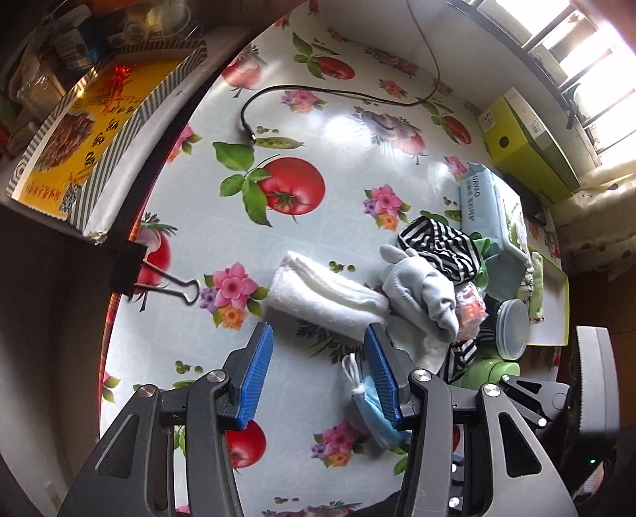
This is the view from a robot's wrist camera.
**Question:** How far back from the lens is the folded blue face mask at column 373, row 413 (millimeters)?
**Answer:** About 182 mm.

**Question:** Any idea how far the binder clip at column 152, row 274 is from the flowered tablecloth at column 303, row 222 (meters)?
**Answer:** About 0.151 m.

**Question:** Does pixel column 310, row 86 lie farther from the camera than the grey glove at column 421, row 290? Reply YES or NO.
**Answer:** YES.

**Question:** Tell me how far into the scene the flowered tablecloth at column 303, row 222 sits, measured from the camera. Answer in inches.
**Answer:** About 9.1 in.

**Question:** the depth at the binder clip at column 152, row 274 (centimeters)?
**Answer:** About 18.6 cm.

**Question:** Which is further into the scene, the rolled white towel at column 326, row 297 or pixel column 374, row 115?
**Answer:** Pixel column 374, row 115.

